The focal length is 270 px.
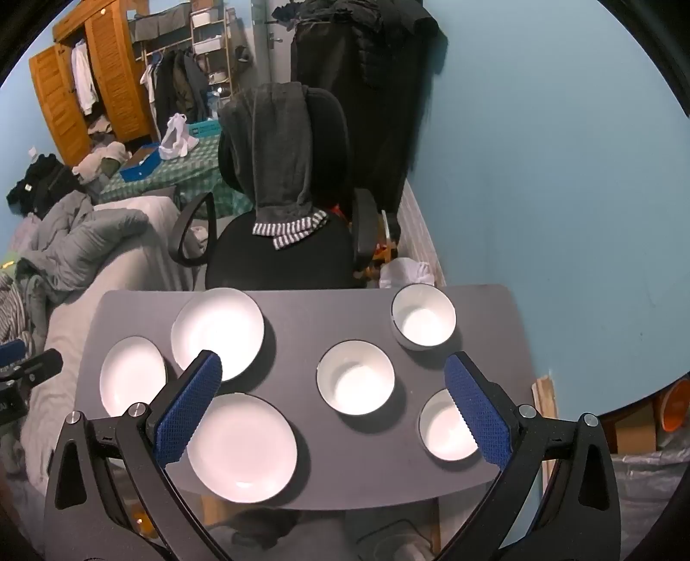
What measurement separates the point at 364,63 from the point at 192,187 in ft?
4.027

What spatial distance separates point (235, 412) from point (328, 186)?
0.731 meters

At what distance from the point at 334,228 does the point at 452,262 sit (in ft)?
1.337

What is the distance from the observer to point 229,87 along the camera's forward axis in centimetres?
158.3

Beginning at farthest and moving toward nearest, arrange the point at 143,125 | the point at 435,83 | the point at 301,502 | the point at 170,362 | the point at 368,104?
the point at 143,125
the point at 368,104
the point at 435,83
the point at 170,362
the point at 301,502

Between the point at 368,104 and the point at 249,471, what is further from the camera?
the point at 368,104

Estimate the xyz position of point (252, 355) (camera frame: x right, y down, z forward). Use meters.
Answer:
(-0.129, 0.116, 0.394)

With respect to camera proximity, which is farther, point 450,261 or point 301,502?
point 450,261

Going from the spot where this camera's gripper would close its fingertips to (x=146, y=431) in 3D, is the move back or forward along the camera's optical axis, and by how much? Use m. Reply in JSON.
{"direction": "back", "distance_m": 0.079}

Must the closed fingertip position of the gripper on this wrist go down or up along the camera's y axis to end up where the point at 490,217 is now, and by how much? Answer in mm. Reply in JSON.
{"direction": "up", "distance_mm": 193}

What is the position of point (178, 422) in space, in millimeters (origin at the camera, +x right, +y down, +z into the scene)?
(-49, 45, 65)

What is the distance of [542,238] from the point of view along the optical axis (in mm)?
382

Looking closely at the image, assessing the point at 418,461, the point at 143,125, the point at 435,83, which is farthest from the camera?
the point at 143,125

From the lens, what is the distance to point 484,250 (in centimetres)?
60.2

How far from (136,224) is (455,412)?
0.892 meters

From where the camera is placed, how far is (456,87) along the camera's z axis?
56.4 cm

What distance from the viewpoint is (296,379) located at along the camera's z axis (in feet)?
1.319

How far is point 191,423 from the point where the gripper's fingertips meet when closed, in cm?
7.7

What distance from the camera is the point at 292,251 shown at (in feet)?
2.731

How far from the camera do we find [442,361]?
16.40 inches

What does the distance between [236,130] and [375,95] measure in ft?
1.681

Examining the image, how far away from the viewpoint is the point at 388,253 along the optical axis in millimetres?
1041

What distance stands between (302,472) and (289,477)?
3.2cm

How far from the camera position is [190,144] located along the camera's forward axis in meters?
1.435

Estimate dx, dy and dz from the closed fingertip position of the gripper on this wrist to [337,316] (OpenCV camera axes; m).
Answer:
(0.002, 0.024, 0.335)

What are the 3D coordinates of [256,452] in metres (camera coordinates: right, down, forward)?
(-0.120, 0.259, 0.332)

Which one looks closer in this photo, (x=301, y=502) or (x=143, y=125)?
(x=301, y=502)
